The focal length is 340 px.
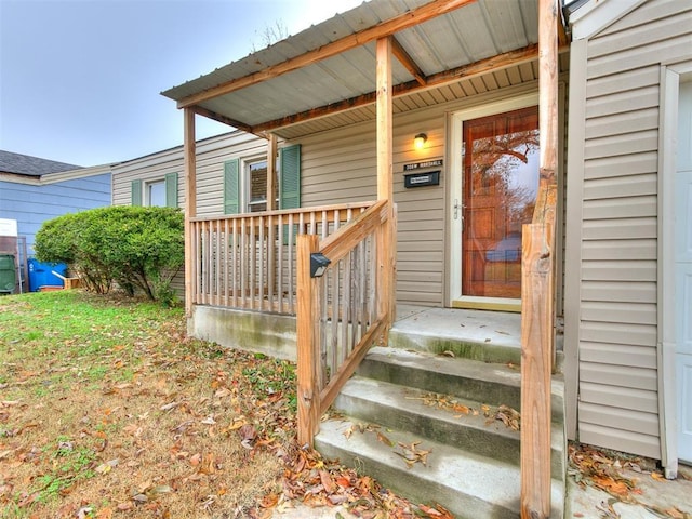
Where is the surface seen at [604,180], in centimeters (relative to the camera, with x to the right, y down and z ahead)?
(172, -53, 223)

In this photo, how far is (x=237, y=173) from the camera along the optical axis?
6070 mm

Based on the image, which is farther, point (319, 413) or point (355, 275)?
point (355, 275)

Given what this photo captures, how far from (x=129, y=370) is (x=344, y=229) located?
2.56m

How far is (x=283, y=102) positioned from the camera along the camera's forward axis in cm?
400

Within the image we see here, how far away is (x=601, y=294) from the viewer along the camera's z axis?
7.33ft

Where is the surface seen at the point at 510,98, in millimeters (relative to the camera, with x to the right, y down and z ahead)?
(1725, -1680, 3510)

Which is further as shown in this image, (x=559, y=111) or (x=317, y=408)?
(x=559, y=111)

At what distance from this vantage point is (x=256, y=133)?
15.9 feet

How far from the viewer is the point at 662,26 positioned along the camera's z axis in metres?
2.07

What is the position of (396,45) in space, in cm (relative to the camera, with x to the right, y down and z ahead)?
(42, -178, 280)

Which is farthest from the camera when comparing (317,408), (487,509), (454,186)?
(454,186)

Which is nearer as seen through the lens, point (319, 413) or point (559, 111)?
point (319, 413)

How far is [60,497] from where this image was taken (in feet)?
5.42

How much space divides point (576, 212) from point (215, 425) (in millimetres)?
2855

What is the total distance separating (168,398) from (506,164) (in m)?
3.87

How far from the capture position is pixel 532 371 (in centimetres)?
136

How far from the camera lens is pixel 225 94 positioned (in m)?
3.62

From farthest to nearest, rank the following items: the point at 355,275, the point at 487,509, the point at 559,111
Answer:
the point at 559,111, the point at 355,275, the point at 487,509

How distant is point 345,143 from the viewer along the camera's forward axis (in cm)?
471

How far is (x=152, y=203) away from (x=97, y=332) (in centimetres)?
440

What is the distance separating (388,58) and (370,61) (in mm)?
548

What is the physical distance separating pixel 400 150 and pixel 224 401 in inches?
133
